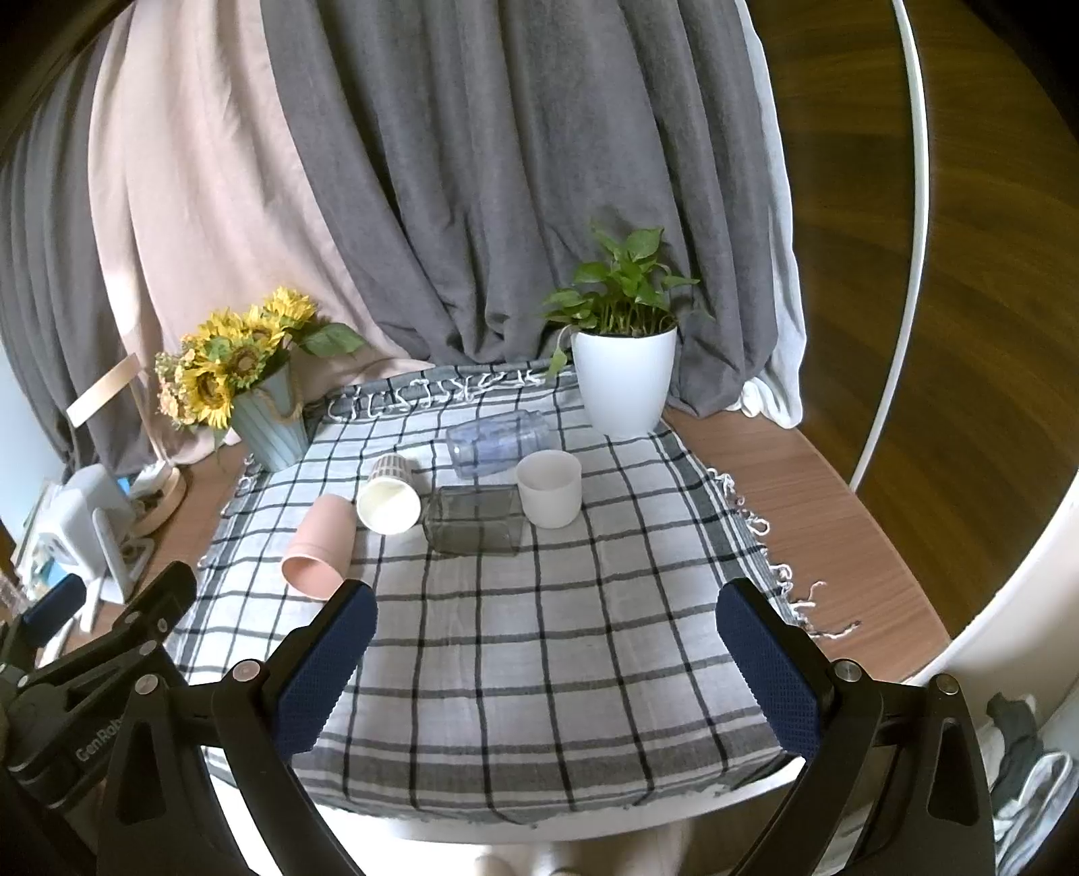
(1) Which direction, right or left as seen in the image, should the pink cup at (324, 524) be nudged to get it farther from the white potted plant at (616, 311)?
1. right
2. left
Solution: 2. left
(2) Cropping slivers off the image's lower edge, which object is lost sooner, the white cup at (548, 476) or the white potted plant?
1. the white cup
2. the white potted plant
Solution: 1. the white cup
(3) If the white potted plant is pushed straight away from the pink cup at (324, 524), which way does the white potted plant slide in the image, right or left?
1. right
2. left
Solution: 1. right
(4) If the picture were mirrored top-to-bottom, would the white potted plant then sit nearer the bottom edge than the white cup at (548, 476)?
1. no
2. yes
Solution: 2. yes
